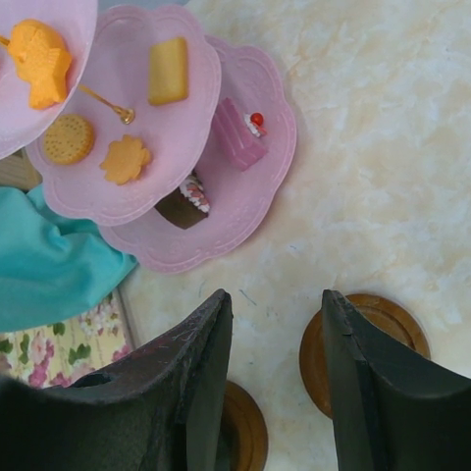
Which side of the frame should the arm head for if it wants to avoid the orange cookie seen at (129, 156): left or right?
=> right
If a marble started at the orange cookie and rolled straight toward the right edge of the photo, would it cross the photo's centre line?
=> yes
